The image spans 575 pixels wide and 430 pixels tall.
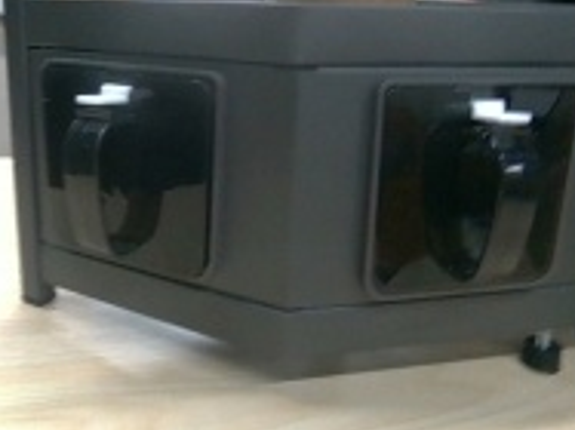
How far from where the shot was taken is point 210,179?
10.71 inches

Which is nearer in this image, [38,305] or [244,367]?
[244,367]

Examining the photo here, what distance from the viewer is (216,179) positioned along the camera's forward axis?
0.892 ft

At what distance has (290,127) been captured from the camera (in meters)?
0.249

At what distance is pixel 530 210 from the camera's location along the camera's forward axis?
26.4cm

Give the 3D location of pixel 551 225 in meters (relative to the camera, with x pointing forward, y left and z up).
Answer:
(0.297, -0.108, -0.004)

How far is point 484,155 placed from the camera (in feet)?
0.845

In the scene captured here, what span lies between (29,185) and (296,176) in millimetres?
145

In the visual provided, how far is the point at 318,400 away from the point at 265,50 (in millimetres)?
148

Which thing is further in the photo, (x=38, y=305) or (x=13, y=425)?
(x=38, y=305)

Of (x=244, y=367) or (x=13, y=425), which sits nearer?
(x=13, y=425)

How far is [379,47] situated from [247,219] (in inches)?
3.29

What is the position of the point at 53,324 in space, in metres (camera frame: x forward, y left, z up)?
(0.325, 0.117, -0.055)

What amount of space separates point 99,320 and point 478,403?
0.590 feet

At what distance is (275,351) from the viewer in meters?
0.280

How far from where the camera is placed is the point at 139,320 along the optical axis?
13.37 inches

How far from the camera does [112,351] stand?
1.010 feet

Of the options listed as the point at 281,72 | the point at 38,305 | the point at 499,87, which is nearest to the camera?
the point at 281,72

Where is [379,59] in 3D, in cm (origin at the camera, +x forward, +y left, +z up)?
(25.0, -3.3, 5.7)

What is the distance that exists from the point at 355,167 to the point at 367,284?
0.161ft

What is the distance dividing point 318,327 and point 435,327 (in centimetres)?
5.4

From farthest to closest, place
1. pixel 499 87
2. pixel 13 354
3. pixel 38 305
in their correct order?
pixel 38 305 > pixel 13 354 > pixel 499 87

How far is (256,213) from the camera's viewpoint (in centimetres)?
26.8
